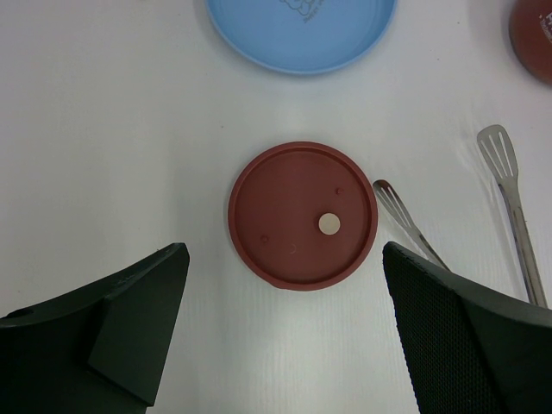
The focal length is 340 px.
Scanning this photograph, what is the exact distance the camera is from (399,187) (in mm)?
342

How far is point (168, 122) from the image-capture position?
0.34m

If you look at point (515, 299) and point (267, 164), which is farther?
point (267, 164)

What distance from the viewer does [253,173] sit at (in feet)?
1.08

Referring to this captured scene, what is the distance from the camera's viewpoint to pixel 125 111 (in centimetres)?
33.7

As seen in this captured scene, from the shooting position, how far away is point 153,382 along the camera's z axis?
0.11m

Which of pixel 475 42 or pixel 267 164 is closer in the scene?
pixel 267 164

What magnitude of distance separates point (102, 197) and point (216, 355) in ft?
0.61

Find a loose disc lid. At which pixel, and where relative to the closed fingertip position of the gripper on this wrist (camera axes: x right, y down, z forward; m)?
[302, 216], offset (0.020, -0.011, 0.181)

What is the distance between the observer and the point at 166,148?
334 millimetres

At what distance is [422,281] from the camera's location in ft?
0.35

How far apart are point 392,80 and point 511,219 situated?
19.0 centimetres

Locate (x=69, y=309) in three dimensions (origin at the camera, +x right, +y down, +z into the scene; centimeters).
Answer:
(-4.9, 2.4, 7.8)

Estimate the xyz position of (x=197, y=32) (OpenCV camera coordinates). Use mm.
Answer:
(-86, -184, 350)

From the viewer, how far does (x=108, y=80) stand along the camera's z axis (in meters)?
0.34

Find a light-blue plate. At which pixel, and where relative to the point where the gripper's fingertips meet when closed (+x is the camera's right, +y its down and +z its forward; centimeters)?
(302,34), offset (2.2, -20.1, 20.3)

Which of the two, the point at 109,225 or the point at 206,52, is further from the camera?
the point at 206,52

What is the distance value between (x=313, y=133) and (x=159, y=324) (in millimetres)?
265

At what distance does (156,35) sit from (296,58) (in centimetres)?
14.7
